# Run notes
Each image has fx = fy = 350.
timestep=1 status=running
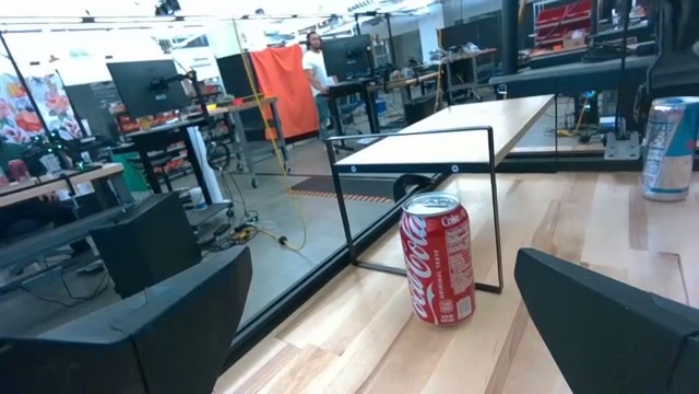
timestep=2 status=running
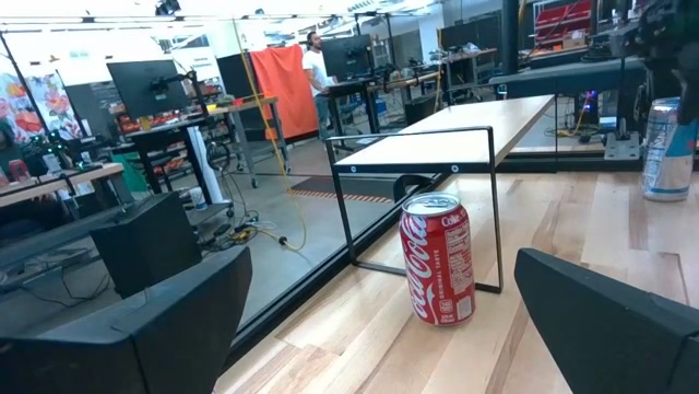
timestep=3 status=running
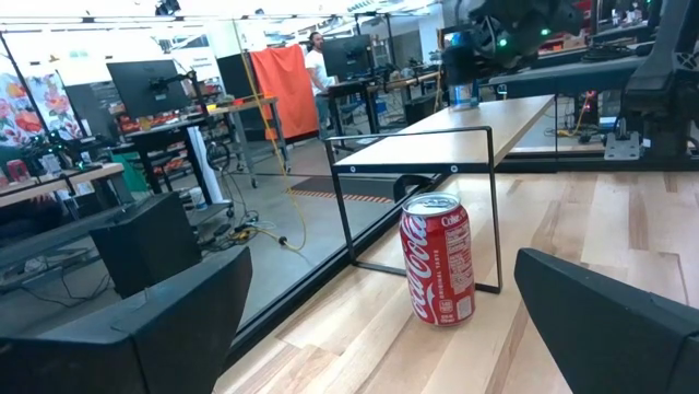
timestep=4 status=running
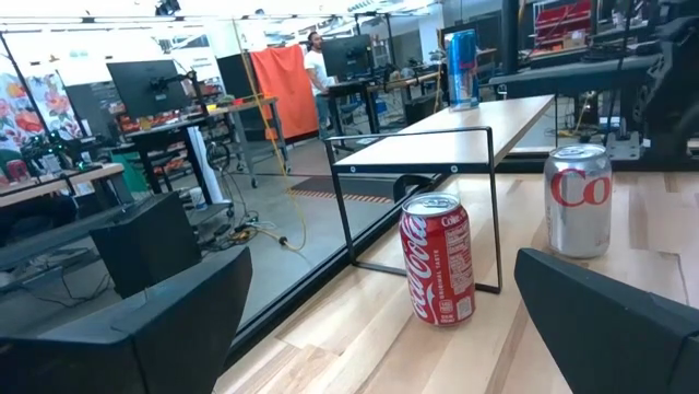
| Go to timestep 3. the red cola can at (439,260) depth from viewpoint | 0.32m |
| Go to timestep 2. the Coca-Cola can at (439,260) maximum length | 0.13m |
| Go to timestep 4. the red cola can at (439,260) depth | 0.32m |
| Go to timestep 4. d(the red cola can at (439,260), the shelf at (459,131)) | 0.18m |
